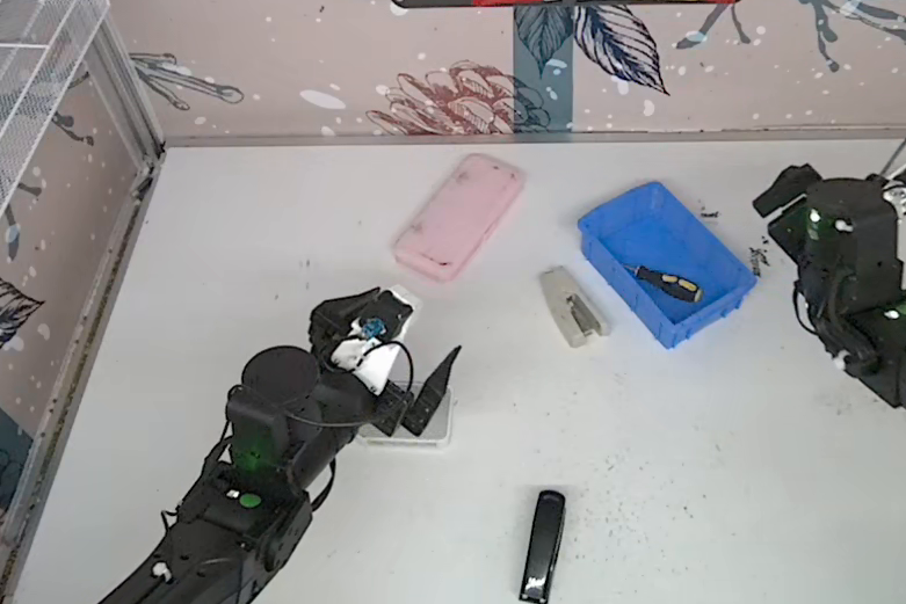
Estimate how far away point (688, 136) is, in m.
1.26
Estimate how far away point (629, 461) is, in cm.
92.0
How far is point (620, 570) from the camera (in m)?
0.85
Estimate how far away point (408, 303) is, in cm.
69.8
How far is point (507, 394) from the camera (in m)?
0.96
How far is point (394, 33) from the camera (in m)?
1.14
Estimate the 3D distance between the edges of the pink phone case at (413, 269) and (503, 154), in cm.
21.9
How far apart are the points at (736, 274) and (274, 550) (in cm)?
62.7
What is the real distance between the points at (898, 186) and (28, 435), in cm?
97.4
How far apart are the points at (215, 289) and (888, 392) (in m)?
0.80
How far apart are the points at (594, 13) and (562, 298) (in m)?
0.39
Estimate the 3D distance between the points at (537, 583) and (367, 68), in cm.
71.3
